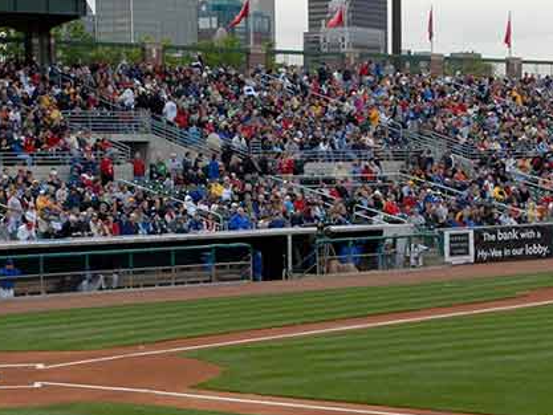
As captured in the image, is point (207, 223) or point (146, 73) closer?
point (207, 223)

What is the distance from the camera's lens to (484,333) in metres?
25.2

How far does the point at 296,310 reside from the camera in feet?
99.0

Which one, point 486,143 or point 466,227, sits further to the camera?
point 486,143

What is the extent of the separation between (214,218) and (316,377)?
60.7ft

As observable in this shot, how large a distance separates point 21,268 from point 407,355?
14.7 meters

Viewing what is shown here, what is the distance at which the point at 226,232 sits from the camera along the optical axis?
37.5m

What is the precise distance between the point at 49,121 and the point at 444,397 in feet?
88.0

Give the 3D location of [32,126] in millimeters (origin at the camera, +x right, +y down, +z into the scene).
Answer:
(-7307, -2418, 42171)

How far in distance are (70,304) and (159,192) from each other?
7.14 m

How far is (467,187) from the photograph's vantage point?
4775 centimetres

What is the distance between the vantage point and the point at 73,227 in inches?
1388

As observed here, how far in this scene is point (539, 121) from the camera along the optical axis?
56567mm

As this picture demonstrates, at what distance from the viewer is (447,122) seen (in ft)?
175

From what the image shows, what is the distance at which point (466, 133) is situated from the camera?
53.0 metres

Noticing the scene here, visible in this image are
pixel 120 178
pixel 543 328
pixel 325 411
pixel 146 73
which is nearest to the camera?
pixel 325 411

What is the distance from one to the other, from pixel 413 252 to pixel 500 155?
11090 millimetres

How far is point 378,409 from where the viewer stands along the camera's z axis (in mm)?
17251

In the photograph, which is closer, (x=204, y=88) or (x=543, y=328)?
(x=543, y=328)

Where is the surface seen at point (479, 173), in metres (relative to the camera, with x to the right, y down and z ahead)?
(7.25, -1.23, 49.17)

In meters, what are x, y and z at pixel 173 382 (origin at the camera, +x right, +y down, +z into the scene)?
(-1.51, 2.56, 20.29)

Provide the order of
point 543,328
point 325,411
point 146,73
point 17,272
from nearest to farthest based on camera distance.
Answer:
point 325,411, point 543,328, point 17,272, point 146,73

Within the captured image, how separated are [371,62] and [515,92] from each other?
20.5 ft
